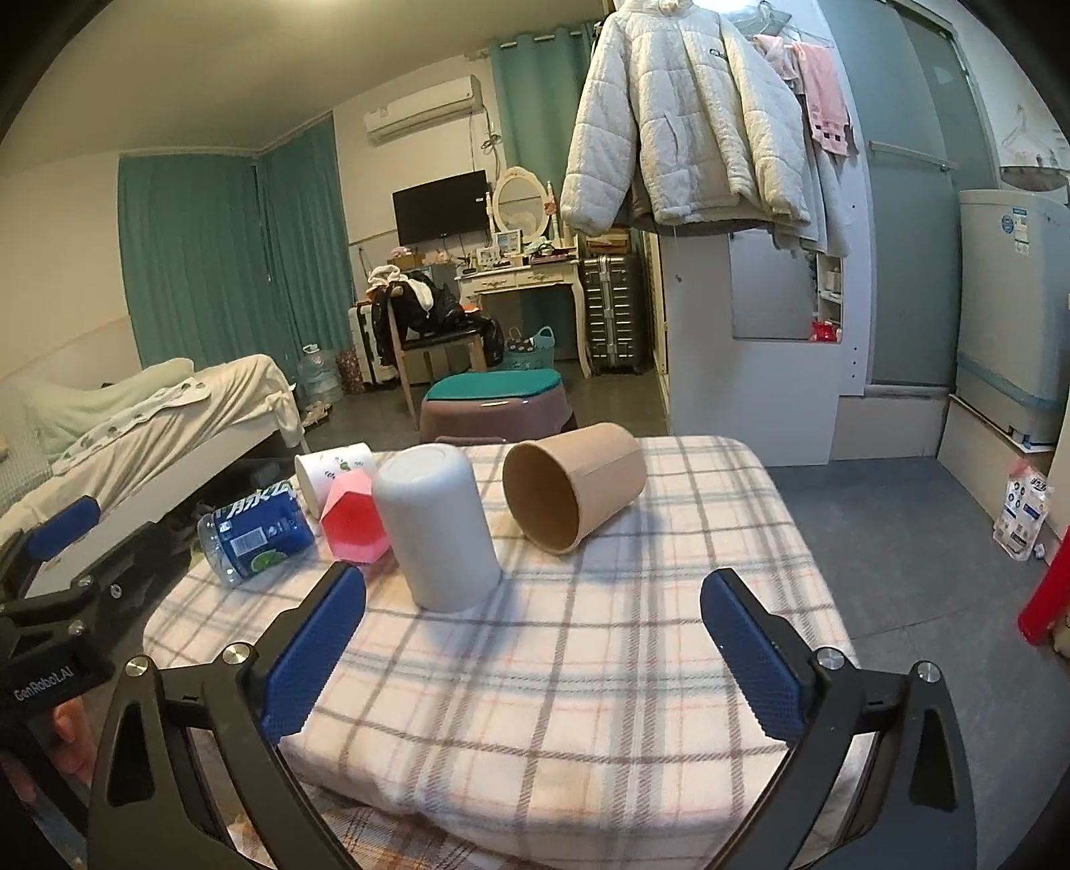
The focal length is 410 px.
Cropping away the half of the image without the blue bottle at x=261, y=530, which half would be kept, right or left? left
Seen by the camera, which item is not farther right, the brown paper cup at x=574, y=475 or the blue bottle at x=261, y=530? the blue bottle
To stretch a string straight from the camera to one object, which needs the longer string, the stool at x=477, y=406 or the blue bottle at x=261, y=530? the stool
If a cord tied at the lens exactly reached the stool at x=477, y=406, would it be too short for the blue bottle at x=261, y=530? no
